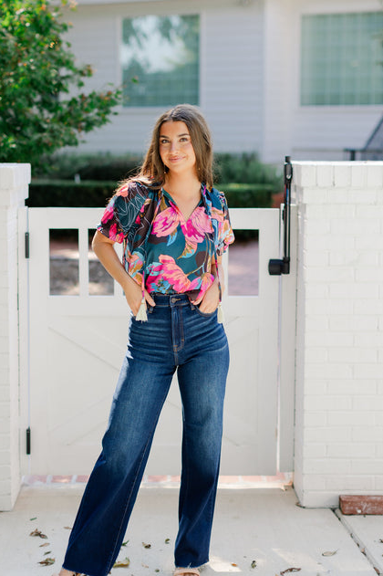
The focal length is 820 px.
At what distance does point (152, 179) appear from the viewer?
3.22m

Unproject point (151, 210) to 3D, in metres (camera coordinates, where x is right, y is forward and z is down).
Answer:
(-0.15, 3.15, -0.30)

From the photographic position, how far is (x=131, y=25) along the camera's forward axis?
50.6 feet

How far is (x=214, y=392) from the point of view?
3145mm

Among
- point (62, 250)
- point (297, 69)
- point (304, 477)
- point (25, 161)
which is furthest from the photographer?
point (297, 69)

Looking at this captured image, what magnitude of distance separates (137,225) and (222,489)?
5.63 ft

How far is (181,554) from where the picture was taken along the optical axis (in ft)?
10.8

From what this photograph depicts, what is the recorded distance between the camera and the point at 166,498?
4.14 meters

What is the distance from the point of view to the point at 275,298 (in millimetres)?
4194

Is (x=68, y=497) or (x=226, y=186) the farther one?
(x=226, y=186)

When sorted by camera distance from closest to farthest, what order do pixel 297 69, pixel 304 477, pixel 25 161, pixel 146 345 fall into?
pixel 146 345 → pixel 304 477 → pixel 25 161 → pixel 297 69

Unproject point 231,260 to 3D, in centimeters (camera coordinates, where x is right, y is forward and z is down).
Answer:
(53, 1113, -37)

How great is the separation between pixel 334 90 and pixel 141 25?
3.81 metres

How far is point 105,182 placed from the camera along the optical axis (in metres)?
13.5

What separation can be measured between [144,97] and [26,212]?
12175mm

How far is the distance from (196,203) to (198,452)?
3.18 ft

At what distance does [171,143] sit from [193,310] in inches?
25.3

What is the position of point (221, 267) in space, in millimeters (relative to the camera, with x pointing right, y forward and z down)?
(119, 3311, -84)

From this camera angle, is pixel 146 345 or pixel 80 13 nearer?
pixel 146 345

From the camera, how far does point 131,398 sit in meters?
3.10

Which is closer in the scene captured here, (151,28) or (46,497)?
(46,497)

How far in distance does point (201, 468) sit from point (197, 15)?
1314 cm

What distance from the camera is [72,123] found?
735 cm
